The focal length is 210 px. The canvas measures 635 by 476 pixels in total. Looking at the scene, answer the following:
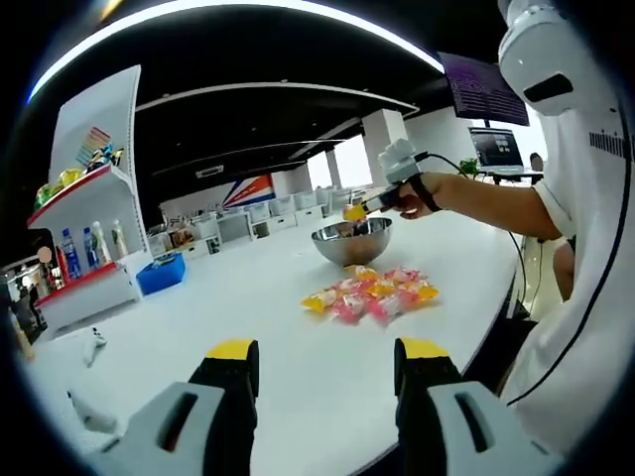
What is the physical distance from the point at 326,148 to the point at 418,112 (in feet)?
9.084

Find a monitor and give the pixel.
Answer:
[501, 148]

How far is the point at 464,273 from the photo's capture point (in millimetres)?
331

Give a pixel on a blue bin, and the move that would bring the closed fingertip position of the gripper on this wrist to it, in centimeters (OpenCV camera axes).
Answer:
(160, 273), offset (-62.4, 7.0, 48.0)

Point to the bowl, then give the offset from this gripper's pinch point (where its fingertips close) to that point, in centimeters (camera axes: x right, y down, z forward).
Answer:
[352, 241], offset (5.7, -5.0, 28.9)

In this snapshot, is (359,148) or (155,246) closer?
(155,246)

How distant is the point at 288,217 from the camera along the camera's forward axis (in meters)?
2.651

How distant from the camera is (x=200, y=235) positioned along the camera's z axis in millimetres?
2103

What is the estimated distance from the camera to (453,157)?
12.825 feet

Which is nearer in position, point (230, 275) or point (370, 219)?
point (370, 219)

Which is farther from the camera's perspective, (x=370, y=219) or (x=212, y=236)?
(x=212, y=236)

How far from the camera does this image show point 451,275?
338 millimetres

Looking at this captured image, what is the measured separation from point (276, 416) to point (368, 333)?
6.30 inches

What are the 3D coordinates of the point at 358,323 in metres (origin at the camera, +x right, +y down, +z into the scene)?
(0.048, 0.119, 0.284)

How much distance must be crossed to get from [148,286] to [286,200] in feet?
7.315

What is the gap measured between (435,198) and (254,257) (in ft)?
2.258

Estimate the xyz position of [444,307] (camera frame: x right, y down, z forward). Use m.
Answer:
(0.174, 0.098, 0.261)

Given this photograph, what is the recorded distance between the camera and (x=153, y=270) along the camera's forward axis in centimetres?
58.9

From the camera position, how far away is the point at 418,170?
1.106 feet

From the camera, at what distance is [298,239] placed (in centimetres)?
96.2

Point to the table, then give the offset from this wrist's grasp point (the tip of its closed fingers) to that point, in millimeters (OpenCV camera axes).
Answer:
(179, 327), offset (-309, 134, 213)
